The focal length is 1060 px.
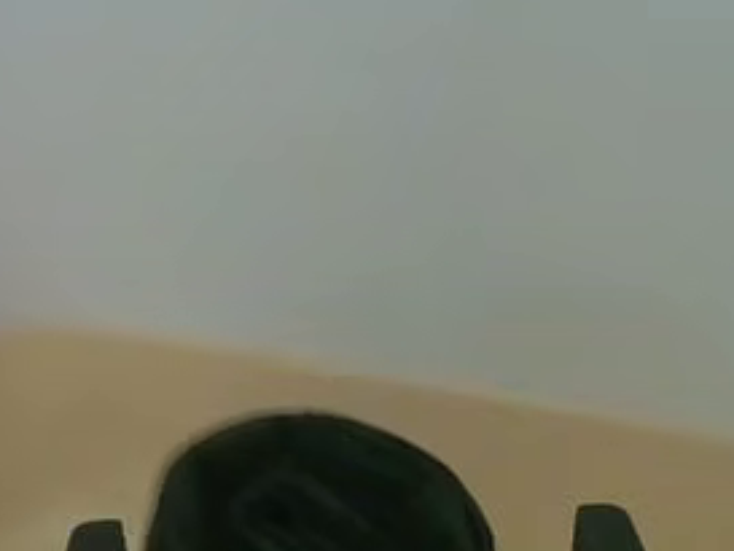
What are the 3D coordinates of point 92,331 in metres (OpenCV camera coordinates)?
(-0.082, 0.017, 0.310)

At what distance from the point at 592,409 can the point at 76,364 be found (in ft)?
0.496

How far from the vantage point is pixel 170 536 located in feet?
0.489

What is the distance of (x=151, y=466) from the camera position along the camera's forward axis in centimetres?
33.0

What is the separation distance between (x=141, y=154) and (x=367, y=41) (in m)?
0.071

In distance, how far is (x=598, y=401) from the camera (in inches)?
11.78

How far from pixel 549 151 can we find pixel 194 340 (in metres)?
0.117

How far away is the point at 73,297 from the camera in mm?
316

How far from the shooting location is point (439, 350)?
11.80 inches

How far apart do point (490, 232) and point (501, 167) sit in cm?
1.9

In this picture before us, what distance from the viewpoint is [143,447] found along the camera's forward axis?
0.325m

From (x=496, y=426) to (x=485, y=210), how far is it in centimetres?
6.3

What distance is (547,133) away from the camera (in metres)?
0.260

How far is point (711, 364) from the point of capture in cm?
28.7

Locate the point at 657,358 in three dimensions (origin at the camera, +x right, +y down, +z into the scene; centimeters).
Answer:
(7.8, 2.3, 28.9)

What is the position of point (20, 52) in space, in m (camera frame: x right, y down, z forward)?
(-0.091, -0.058, 0.274)

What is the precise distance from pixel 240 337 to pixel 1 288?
0.252 feet

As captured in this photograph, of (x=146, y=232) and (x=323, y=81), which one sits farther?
(x=146, y=232)

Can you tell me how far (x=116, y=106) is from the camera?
27.7 cm
